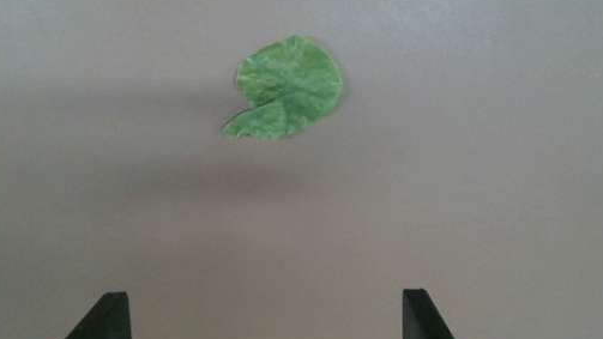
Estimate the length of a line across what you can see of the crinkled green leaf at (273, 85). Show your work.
Real size ≈ 10.2 cm
Opposite edges: (256, 51), (297, 131)
Size in the image = sqrt((297 - 256)^2 + (131 - 51)^2) = 90 px
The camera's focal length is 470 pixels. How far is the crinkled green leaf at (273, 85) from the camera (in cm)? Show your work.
Depth = focal length * real size / size in the image = 470 * 10.2 / 90 = 53.3 cm
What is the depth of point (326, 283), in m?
0.57
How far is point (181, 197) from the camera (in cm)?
56.0
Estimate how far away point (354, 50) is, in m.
0.51
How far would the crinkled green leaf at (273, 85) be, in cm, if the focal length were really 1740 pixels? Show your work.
Depth = focal length * real size / size in the image = 1740 * 10.2 / 90 = 197.2 cm
